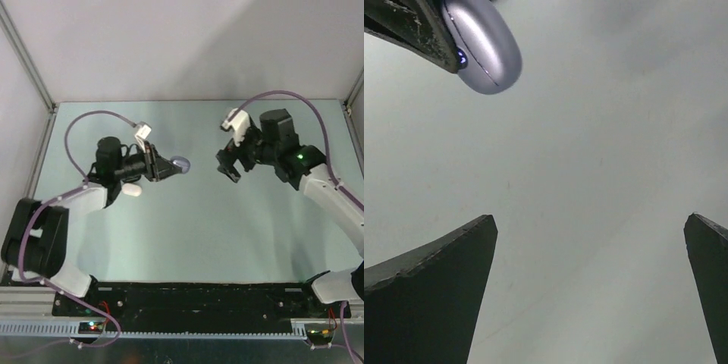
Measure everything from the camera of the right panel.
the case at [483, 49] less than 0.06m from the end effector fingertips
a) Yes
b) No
b) No
